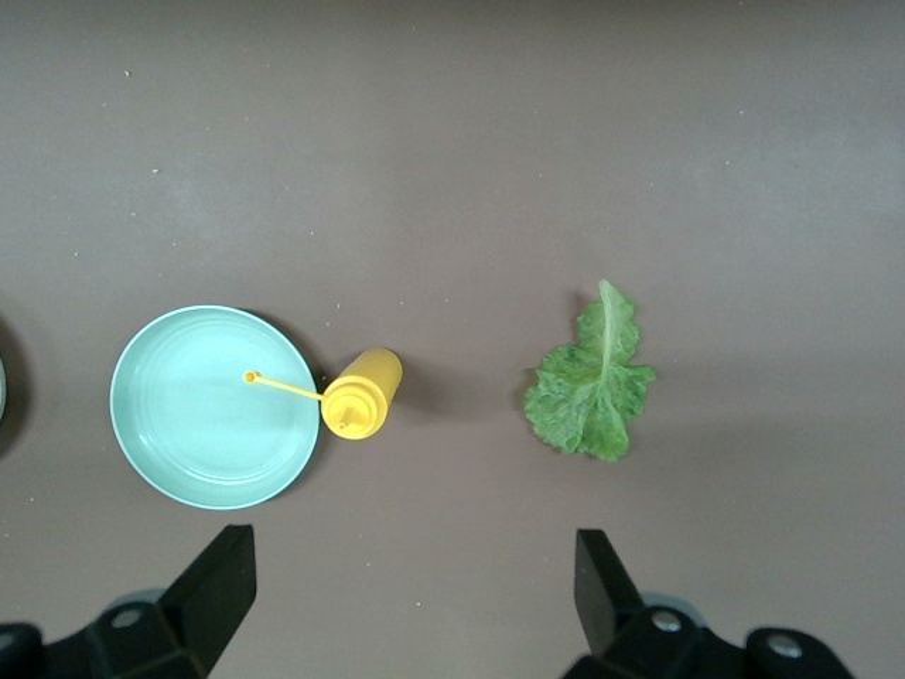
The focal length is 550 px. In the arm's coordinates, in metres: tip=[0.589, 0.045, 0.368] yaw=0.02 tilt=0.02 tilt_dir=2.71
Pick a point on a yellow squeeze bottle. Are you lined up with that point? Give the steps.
Yellow squeeze bottle: pixel (357, 402)
Where the gripper would land: (447, 362)
Gap right in the image ≈ -0.060 m
Gap up in the image ≈ -0.006 m
Image right, in the arm's axes = (cos(yaw), sin(yaw)) = (cos(0.02), sin(0.02)) = (1.000, 0.020)
Image up, in the arm's axes = (-sin(yaw), cos(yaw)) = (-0.020, 1.000)
Move = gap right · image right + gap up · image up = -0.060 · (1.000, 0.020) + (-0.006) · (-0.020, 1.000) = (-0.060, -0.007) m
Goal = tip + move = (0.589, 0.045) + (-0.060, -0.007) = (0.529, 0.038) m
Length of the move = √((-0.060)² + (-0.007)²) = 0.060 m
Lined up (within 0.02 m)? 0.060 ≥ 0.02, so no
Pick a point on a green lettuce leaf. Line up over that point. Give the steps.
Green lettuce leaf: pixel (583, 402)
Where the gripper would land: (447, 362)
Gap right in the image ≈ 0.127 m
Gap up in the image ≈ -0.038 m
Image right, in the arm's axes = (cos(yaw), sin(yaw)) = (cos(0.02), sin(0.02)) = (1.000, 0.020)
Image up, in the arm's axes = (-sin(yaw), cos(yaw)) = (-0.020, 1.000)
Move = gap right · image right + gap up · image up = 0.127 · (1.000, 0.020) + (-0.038) · (-0.020, 1.000) = (0.128, -0.035) m
Goal = tip + move = (0.589, 0.045) + (0.128, -0.035) = (0.717, 0.010) m
Length of the move = √(0.128² + (-0.035)²) = 0.133 m
Lined up already (within 0.02 m)? 0.133 ≥ 0.02, so no
